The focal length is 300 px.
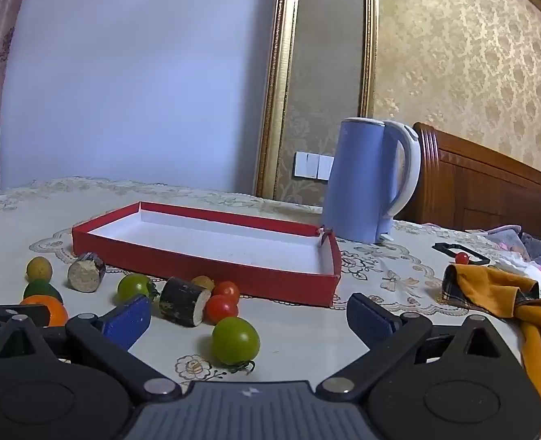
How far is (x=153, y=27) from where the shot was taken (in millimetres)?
975

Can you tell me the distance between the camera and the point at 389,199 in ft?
1.762

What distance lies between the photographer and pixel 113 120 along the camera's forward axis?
104.1 centimetres

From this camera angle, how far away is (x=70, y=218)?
1.482 feet

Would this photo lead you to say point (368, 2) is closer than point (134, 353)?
No

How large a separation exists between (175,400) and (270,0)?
1324mm

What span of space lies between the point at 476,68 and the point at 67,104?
1.911m

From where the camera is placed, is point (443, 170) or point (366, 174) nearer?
point (366, 174)

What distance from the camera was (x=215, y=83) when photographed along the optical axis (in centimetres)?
106.8

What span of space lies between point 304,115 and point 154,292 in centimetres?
94.5

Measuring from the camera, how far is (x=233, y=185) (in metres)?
1.166

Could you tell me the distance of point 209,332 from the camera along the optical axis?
0.758 feet

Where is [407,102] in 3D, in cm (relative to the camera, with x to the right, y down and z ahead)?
(58.8, -49.6, 113.2)

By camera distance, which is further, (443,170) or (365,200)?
(443,170)

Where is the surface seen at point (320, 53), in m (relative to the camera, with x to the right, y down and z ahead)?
(0.194, -0.620, 1.009)

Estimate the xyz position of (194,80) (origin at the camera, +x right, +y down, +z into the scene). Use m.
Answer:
(-0.285, -0.534, 1.054)

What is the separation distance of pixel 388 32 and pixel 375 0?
0.153 meters

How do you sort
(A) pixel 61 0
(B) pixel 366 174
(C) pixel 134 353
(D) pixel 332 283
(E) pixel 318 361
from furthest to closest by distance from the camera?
(A) pixel 61 0, (B) pixel 366 174, (D) pixel 332 283, (E) pixel 318 361, (C) pixel 134 353

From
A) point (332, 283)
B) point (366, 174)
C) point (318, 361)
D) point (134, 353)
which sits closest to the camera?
point (134, 353)

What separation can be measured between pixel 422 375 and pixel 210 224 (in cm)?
44.6

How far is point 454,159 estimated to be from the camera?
1.135 m

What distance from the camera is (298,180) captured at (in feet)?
3.611

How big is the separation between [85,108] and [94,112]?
0.171 feet
